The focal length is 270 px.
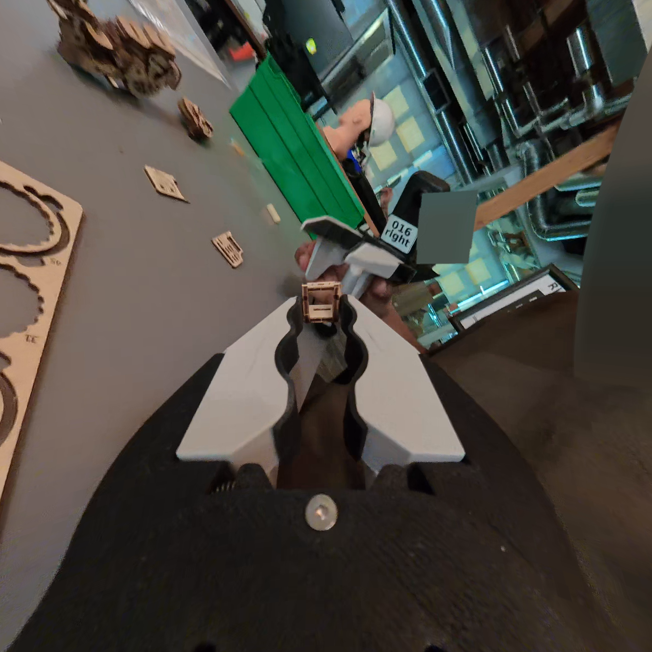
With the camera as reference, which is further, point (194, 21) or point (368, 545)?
point (194, 21)

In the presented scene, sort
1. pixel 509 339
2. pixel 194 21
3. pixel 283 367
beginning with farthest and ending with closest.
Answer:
pixel 194 21 > pixel 509 339 > pixel 283 367

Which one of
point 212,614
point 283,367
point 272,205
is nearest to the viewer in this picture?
point 212,614

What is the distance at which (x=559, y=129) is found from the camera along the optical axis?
2984mm

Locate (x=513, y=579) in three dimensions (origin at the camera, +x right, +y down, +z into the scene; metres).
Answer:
(0.029, 0.039, 0.043)

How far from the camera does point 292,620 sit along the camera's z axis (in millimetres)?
39

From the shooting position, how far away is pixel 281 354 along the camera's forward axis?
0.315 feet

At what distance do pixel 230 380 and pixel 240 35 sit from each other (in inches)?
126.06

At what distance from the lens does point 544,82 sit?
3064 millimetres

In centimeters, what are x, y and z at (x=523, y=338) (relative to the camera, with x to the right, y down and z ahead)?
(19.0, 1.2, 26.4)

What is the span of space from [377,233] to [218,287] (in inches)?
63.57

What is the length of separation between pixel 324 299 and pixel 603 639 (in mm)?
134

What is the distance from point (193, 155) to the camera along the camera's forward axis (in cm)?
27.9

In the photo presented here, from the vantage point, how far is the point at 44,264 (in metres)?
0.115

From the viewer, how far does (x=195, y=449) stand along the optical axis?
0.211 feet

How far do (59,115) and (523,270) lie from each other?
5968mm

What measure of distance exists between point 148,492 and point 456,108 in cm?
635.7

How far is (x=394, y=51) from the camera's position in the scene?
1123mm

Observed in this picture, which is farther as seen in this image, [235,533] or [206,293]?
[206,293]

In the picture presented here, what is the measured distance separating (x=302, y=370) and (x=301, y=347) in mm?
29

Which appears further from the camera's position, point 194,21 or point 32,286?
point 194,21

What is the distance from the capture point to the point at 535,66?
3079mm

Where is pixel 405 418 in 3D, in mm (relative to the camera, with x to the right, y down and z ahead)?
(21, 24, 72)
